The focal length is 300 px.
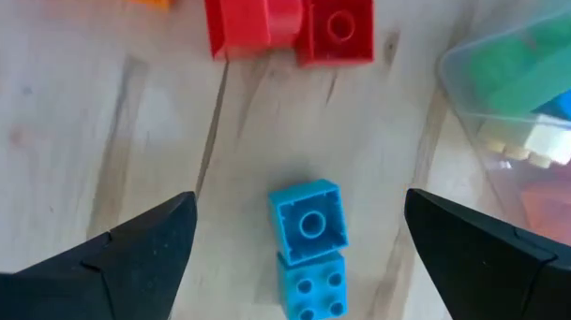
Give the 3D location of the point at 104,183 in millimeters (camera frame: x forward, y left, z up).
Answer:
(139, 84, -11)

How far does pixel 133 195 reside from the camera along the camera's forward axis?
0.469ft

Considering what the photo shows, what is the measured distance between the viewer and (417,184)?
18.7cm

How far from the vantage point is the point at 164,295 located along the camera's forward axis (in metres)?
0.082

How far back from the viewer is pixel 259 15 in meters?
0.118

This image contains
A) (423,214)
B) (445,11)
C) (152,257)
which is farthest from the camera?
(445,11)

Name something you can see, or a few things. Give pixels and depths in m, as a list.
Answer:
- red blocks [286,22]: 0.128 m
- blue block [306,246]: 0.148 m

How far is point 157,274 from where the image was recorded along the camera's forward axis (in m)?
0.077

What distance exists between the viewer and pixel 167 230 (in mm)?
82

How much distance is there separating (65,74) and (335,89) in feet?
0.416

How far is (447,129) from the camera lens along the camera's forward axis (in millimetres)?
188

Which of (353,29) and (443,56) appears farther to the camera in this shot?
(443,56)

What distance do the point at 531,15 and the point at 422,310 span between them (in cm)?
20.2

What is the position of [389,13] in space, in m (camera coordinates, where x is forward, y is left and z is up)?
(0.167, -0.057, 0.080)

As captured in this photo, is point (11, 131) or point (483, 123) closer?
point (11, 131)

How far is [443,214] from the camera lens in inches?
3.42

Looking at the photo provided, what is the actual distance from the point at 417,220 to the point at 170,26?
131 millimetres

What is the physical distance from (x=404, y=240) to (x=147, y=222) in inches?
6.28
